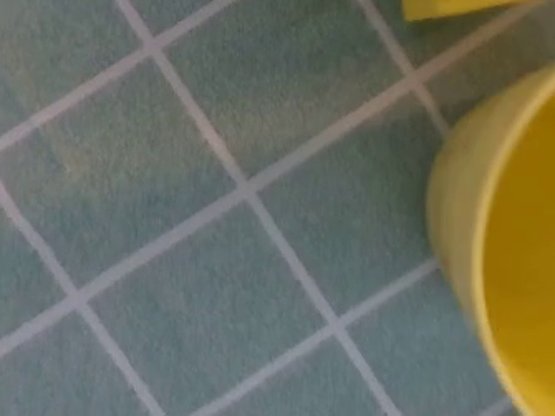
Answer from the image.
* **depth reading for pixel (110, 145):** 236 millimetres
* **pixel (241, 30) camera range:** 236 millimetres
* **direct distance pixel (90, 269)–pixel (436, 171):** 84 millimetres
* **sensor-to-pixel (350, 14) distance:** 237 millimetres
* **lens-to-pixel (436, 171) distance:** 229 millimetres
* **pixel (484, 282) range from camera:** 243 millimetres
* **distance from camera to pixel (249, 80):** 236 millimetres
